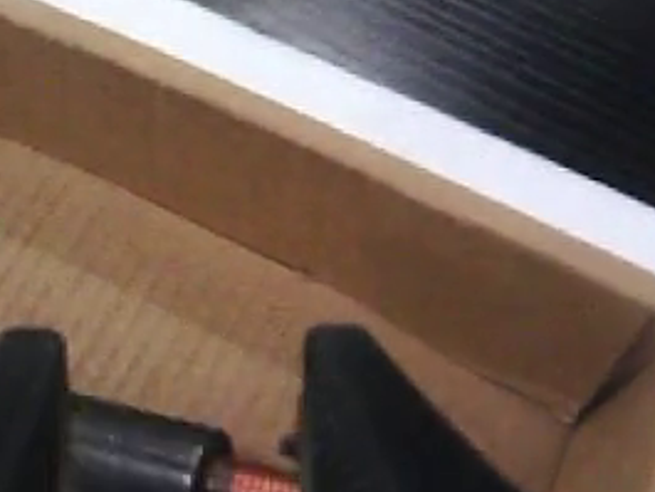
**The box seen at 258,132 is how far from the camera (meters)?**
0.200

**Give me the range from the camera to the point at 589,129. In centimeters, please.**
24.9

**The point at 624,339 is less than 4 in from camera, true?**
No

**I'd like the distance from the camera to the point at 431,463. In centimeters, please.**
9.5

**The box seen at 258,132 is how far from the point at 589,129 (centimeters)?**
8.0

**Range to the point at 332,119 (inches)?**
9.6

